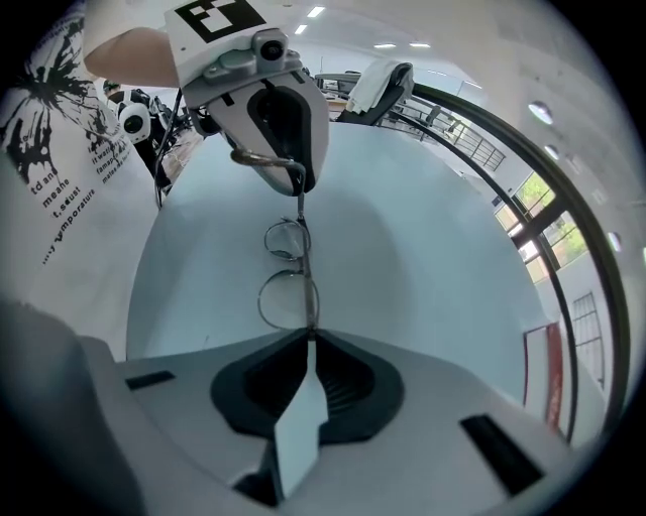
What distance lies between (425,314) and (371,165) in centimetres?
31.9

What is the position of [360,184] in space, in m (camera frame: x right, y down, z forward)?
(0.085, -0.134, 0.261)

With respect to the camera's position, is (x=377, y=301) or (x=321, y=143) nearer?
(x=321, y=143)

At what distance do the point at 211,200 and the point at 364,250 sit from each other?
0.25 metres

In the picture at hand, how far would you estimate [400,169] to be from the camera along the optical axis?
317 millimetres

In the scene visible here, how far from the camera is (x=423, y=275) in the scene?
0.17 m

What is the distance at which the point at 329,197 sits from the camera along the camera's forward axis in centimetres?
23.5

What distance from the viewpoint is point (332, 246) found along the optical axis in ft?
0.61

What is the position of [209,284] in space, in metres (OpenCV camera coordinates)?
(-0.118, 0.031, 0.148)

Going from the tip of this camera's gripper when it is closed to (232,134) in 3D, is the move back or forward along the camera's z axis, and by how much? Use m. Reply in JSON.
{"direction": "back", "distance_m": 0.020}

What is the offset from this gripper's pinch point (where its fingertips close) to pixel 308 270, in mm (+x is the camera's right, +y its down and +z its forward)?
(-1, -37, 61)

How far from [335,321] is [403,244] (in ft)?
0.47

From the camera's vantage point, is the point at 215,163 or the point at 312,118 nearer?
the point at 312,118

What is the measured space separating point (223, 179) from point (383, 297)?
320 millimetres

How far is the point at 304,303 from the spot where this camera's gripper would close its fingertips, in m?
0.04

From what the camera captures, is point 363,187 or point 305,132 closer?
point 305,132

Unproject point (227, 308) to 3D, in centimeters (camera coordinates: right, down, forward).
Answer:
(-9.0, 5.4, 13.9)

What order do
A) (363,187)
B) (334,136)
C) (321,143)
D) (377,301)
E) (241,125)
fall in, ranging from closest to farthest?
1. (241,125)
2. (321,143)
3. (377,301)
4. (363,187)
5. (334,136)

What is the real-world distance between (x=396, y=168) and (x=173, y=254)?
469mm

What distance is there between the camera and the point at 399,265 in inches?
7.06

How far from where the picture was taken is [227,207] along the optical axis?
0.21 metres

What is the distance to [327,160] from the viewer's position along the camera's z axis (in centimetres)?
29.9

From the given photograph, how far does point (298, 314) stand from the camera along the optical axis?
147 mm

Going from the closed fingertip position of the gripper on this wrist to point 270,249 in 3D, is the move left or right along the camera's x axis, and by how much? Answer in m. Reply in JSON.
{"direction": "left", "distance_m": 0.047}

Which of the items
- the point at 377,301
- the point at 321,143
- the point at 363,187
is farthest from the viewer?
the point at 363,187

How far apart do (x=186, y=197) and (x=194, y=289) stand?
188 millimetres

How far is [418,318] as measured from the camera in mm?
146
